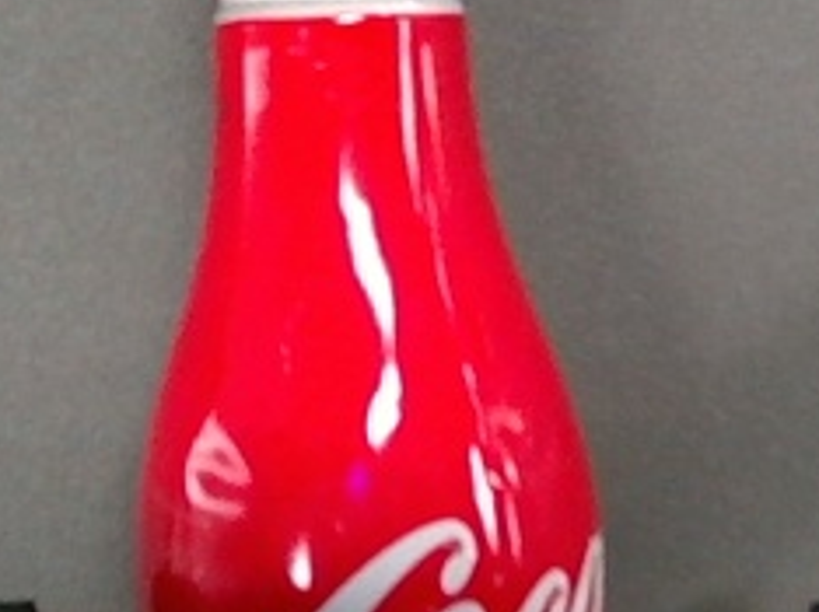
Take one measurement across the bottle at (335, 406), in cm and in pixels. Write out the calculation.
Real size ~ 4.4 cm
Endpoints: (154, 411), (567, 401)
Size in the image = sqrt((567 - 154)**2 + (411 - 401)**2) = 413 px
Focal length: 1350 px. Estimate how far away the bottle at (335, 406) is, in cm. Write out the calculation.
Distance from the camera = focal length * real size / size in the image = 1350 * 4.4 / 413 = 14.4 cm
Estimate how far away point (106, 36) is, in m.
0.17
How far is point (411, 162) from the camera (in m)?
0.14
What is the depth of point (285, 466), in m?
0.13
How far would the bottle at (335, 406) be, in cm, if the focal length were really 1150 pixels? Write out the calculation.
Distance from the camera = focal length * real size / size in the image = 1150 * 4.4 / 413 = 12.3 cm
